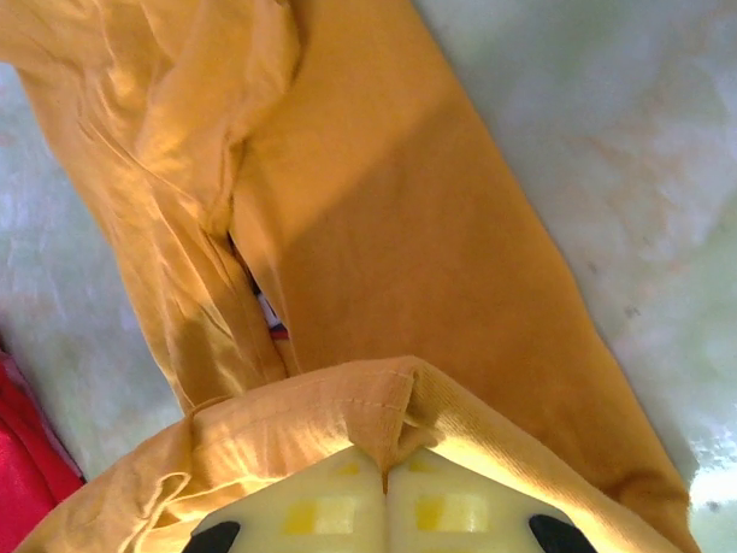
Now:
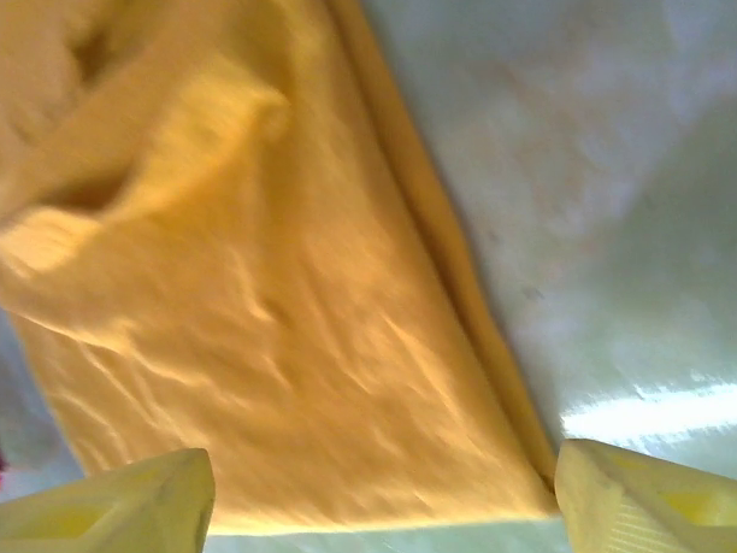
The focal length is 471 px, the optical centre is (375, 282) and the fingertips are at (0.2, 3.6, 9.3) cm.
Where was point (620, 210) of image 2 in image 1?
[701, 237]
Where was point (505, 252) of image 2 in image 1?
[604, 280]
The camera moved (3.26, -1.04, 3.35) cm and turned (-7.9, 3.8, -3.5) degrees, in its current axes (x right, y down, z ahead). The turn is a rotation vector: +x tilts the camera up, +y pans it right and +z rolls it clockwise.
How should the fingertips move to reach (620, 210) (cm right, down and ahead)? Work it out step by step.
In image 1: (701, 237)
Lens distortion: too large to triangulate
Depth by eye ≈ 11.4 cm
Right of the camera = (x - centre x) × depth / focal length = (620 - 375) × 11.4 / 471 = 5.9 cm
Down from the camera = (y - centre y) × depth / focal length = (210 - 282) × 11.4 / 471 = -1.7 cm
Offset = (right, down, depth) - fingertips = (5.9, -1.7, 11.4) - (0.2, 3.6, 9.3) = (5.7, -5.3, 2.1) cm
Between the fingers? no
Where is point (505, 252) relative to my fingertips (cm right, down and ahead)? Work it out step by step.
In image 1: (604, 280)
Lens distortion: small
Corrected for the turn = (604, 280) rotated by (7.9, -3.8, 3.5) degrees = (570, 228)
Shift in x = 570 - 505 = 65 px
Pixels from centre = 570 - 375 = 195 px
Depth = (focal length × move right - pixels from centre × move ahead) / shift = (471 × 3.26 - 195 × 3.35) / 65 = (1535.46 - 653.25) / 65 = 882.21 / 65 = 13.6 cm
Right of the camera = (x - centre x) × depth / focal length = (505 - 375) × 13.6 / 471 = 3.8 cm
Down from the camera = (y - centre y) × depth / focal length = (252 - 282) × 13.6 / 471 = -0.9 cm
Offset = (right, down, depth) - fingertips = (3.8, -0.9, 13.6) - (0.2, 3.6, 9.3) = (3.6, -4.5, 4.3) cm
Between the fingers? no
